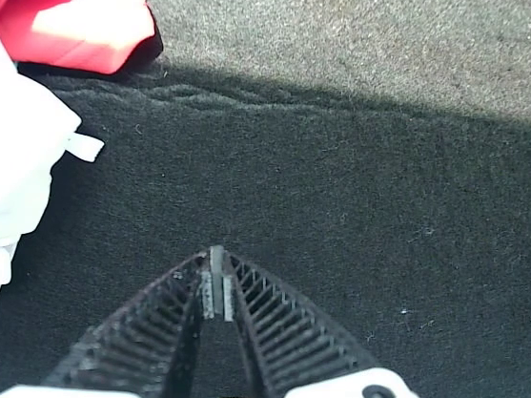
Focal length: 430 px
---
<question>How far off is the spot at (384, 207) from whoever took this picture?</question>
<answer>246 mm</answer>
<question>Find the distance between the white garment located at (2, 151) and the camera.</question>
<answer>179 mm</answer>
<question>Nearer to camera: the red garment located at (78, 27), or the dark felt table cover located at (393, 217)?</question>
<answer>the red garment</answer>
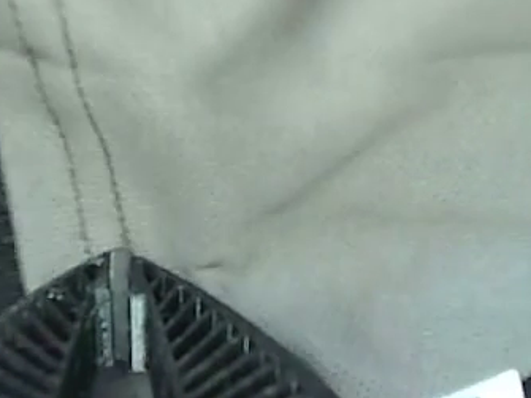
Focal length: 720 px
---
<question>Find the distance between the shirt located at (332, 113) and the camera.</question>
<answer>144 mm</answer>
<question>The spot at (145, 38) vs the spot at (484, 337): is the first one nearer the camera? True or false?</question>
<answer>true</answer>
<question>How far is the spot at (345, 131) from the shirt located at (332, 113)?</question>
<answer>5 mm</answer>
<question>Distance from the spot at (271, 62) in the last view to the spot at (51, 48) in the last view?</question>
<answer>43 mm</answer>
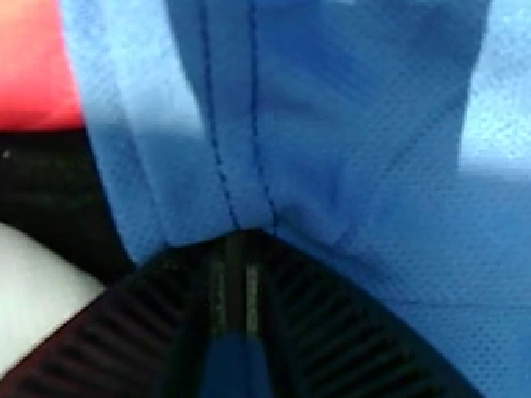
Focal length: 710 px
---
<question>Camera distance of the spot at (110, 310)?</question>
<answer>103 mm</answer>
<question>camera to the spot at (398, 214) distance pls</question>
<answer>128 mm</answer>
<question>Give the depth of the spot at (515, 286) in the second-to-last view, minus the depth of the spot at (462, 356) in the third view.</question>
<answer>21 mm</answer>
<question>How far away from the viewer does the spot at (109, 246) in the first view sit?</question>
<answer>245 mm</answer>
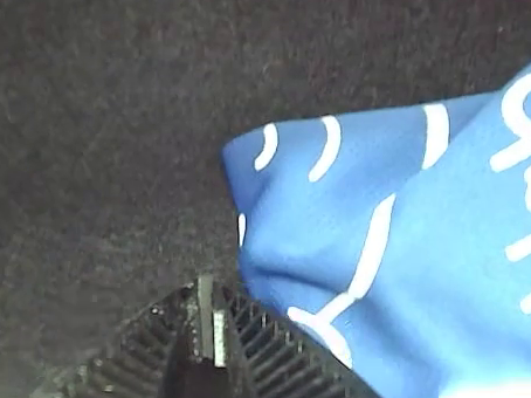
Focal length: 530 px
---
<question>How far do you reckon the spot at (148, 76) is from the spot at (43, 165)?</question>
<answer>34 mm</answer>
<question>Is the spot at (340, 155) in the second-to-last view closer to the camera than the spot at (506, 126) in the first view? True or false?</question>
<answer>true</answer>
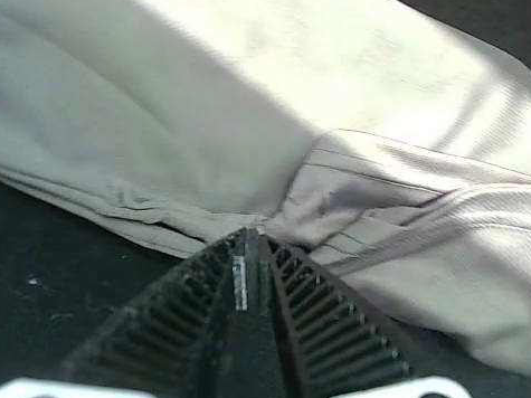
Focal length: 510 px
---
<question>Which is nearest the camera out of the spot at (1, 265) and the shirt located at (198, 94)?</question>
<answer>the shirt located at (198, 94)</answer>
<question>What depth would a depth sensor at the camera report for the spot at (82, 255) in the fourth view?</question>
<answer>136 mm</answer>
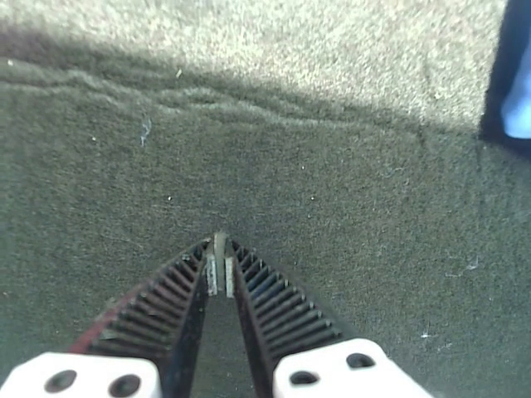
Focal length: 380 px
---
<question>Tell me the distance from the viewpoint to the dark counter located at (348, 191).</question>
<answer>160 mm</answer>
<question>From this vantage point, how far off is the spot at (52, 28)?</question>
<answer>124 mm</answer>
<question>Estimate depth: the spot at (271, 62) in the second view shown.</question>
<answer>140 mm</answer>
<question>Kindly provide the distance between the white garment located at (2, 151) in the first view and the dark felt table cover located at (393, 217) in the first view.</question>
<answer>197 mm</answer>
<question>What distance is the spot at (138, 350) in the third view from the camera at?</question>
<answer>96 mm</answer>
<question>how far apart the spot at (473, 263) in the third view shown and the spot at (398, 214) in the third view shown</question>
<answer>18 mm</answer>
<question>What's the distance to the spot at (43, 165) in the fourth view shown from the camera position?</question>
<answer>132 mm</answer>
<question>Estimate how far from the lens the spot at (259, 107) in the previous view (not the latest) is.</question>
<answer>200 mm</answer>
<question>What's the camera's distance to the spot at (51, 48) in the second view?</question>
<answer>135 mm</answer>
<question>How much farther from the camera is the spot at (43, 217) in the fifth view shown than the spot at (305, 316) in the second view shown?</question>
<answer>90 mm</answer>
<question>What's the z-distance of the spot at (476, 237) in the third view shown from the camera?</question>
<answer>130 mm</answer>
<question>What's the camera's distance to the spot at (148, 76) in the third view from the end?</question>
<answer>131 mm</answer>
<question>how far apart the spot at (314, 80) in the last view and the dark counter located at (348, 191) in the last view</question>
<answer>50 mm</answer>
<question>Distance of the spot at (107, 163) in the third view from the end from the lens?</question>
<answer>133 mm</answer>
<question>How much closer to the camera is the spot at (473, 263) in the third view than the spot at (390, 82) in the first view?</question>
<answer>89 mm</answer>
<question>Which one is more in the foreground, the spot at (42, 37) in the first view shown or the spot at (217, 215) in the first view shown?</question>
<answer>the spot at (42, 37) in the first view shown</answer>
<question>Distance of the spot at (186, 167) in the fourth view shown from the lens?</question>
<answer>134 mm</answer>
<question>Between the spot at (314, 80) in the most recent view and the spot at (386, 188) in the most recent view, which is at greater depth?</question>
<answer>the spot at (386, 188) in the most recent view</answer>
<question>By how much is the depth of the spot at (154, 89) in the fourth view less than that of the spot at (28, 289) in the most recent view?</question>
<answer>51 mm</answer>
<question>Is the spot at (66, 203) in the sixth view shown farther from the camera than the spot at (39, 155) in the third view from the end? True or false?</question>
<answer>true</answer>
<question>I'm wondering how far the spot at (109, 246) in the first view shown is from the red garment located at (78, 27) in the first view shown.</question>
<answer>117 mm</answer>
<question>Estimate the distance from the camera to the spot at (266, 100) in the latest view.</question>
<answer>139 mm</answer>
